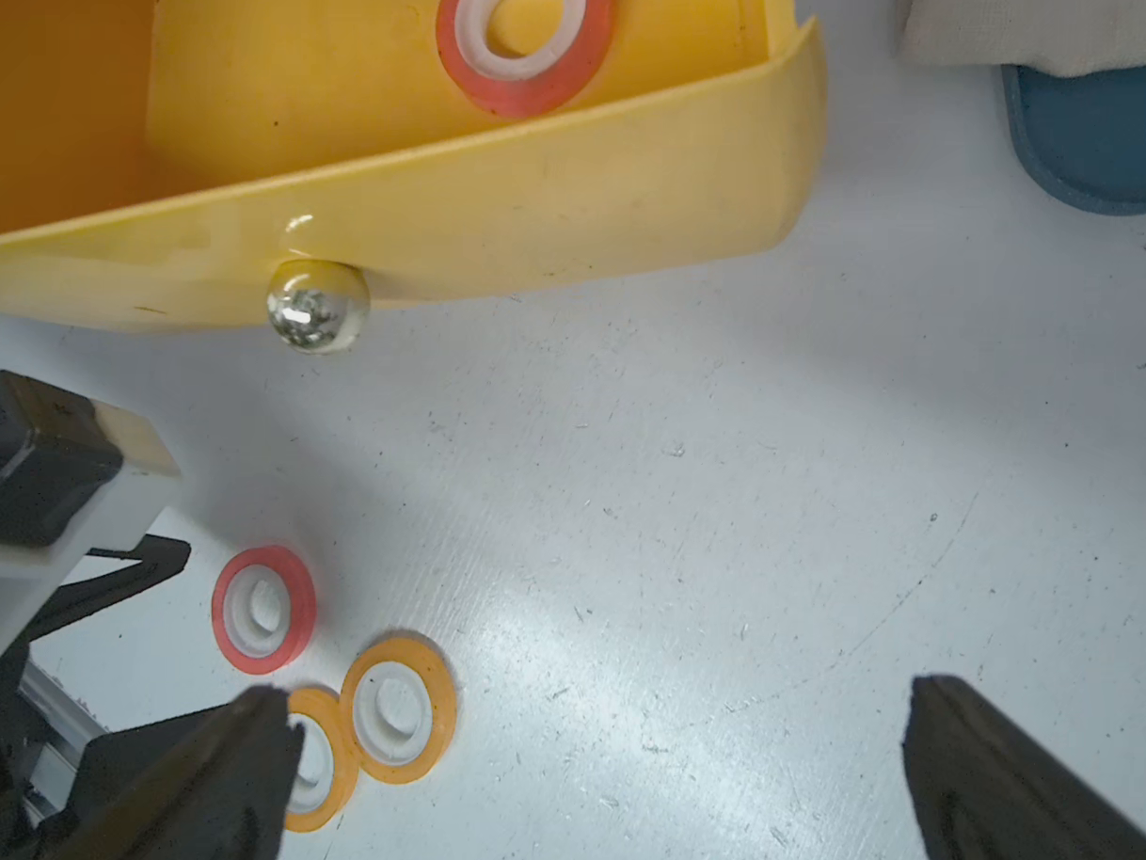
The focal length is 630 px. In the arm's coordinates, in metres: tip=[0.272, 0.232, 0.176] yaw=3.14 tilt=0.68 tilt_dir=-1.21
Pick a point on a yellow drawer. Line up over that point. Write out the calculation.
Yellow drawer: at (0, 46)
Going straight down, the gripper lands at: (676, 546)
Gap right in the image ≈ -0.180 m
Gap up in the image ≈ 0.144 m
Image right, in the arm's axes = (cos(yaw), sin(yaw)) = (cos(3.14), sin(3.14)) = (-1.000, 0.002)
Image up, in the arm's axes = (-sin(yaw), cos(yaw)) = (-0.002, -1.000)
Move = gap right * image right + gap up * image up = -0.180 * (-1.000, 0.002) + 0.144 * (-0.002, -1.000) = (0.180, -0.144) m
Goal = tip + move = (0.272, 0.232) + (0.180, -0.144) = (0.452, 0.088) m
Length of the move = sqrt(0.180^2 + (-0.144)^2) = 0.231 m
Already lined up (within 0.02 m)? 0.231 >= 0.02, so no
